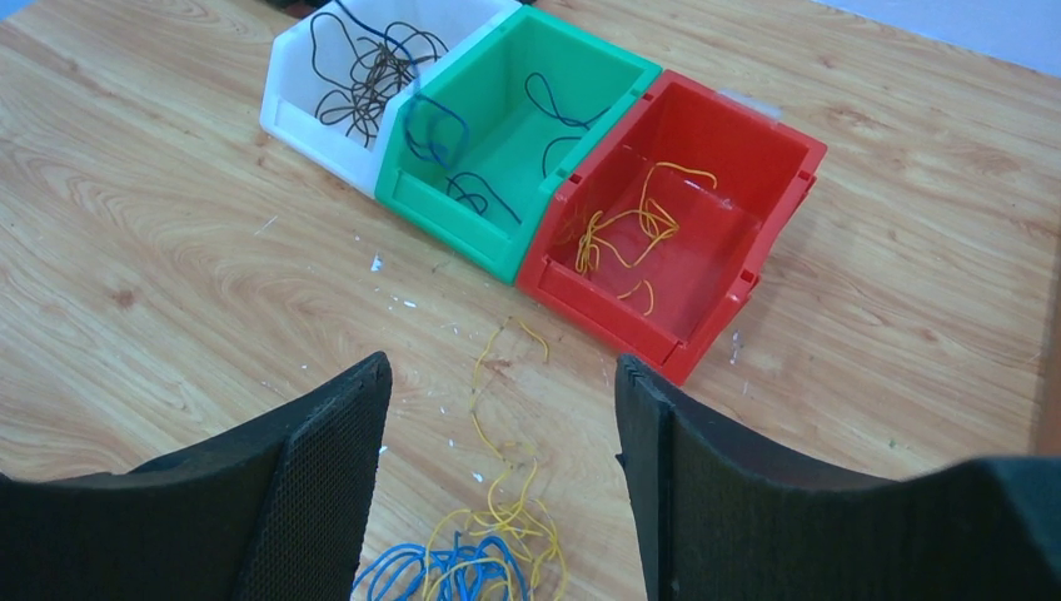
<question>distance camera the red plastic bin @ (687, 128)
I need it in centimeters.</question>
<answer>38.4 cm.</answer>
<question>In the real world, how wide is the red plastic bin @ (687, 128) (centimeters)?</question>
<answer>12.0 cm.</answer>
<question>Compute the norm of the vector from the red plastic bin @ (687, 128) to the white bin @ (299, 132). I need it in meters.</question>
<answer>0.282 m.</answer>
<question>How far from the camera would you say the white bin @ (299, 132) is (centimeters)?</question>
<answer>39.3 cm.</answer>
